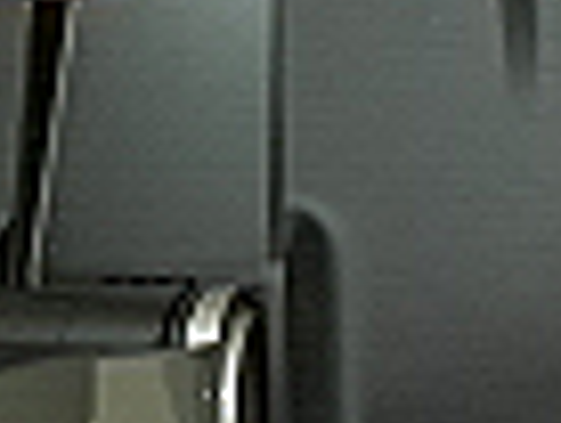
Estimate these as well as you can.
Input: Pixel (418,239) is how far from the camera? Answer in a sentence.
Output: Pixel (418,239) has a depth from the camera of 16.8 in.
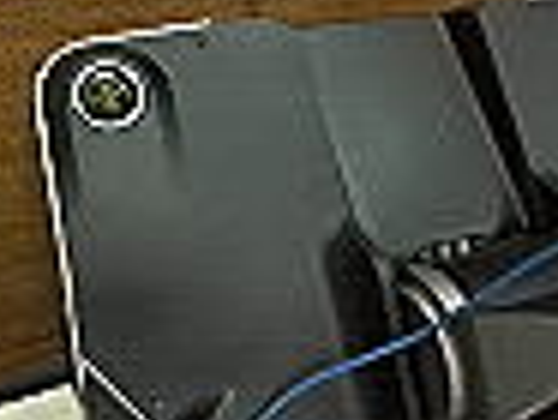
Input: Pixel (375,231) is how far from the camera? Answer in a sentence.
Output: Pixel (375,231) has a depth from the camera of 18.8 in.
